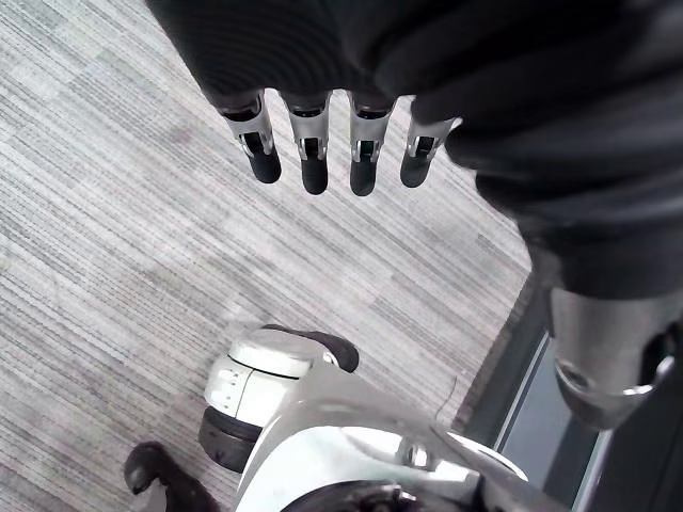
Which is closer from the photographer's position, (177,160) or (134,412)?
(134,412)

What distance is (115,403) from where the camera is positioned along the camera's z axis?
0.512 m

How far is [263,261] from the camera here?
1.954 ft

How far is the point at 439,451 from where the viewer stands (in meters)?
0.134

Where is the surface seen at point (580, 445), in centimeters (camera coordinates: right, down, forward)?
(38.5, 30.3, 55.2)

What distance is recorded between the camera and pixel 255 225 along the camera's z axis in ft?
1.971

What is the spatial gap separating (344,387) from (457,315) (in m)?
0.513

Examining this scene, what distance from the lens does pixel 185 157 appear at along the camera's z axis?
0.586m

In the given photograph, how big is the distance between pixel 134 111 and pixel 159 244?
9.56 inches

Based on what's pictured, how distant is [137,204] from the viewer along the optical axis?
0.558 meters

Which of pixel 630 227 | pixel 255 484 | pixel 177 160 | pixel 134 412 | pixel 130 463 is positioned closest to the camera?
pixel 630 227

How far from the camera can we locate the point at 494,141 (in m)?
0.061

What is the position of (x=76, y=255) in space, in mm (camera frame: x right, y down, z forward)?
(-445, -17, 527)

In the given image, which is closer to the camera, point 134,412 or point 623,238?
point 623,238

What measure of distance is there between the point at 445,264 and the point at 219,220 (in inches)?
18.01

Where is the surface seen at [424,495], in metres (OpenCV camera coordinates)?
(0.027, 0.085, 0.122)

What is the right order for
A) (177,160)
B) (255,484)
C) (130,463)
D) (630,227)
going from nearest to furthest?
(630,227) → (255,484) → (130,463) → (177,160)

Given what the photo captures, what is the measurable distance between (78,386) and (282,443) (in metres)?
0.538

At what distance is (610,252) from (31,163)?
0.754m

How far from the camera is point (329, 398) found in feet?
0.639

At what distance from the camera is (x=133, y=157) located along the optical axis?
1.856 feet

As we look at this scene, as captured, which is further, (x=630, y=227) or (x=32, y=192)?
(x=32, y=192)

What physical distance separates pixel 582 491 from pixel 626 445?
13.0cm
